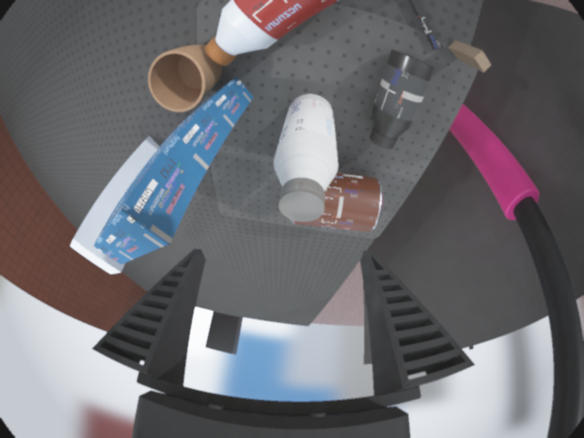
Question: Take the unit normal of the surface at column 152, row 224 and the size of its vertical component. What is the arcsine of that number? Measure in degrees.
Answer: roughly 0°

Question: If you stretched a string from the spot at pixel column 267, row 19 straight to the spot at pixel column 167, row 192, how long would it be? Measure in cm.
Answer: roughly 14 centimeters

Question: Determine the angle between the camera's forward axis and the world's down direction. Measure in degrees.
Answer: roughly 52°

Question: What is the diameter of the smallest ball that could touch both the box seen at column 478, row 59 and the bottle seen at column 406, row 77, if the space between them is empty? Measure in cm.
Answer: roughly 3 centimeters

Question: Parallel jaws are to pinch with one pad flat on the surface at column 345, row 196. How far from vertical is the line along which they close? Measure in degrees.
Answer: roughly 55°

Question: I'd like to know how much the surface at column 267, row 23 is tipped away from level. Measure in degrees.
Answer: roughly 28°

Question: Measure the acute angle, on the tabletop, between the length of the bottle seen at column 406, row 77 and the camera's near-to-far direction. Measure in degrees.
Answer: roughly 1°

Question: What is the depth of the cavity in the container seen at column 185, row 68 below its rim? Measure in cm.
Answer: roughly 5 centimeters

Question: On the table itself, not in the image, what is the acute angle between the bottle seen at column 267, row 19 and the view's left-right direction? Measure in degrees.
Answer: roughly 39°

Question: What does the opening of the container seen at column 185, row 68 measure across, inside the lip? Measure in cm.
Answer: roughly 6 centimeters

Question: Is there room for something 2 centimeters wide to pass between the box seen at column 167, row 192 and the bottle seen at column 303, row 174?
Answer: yep

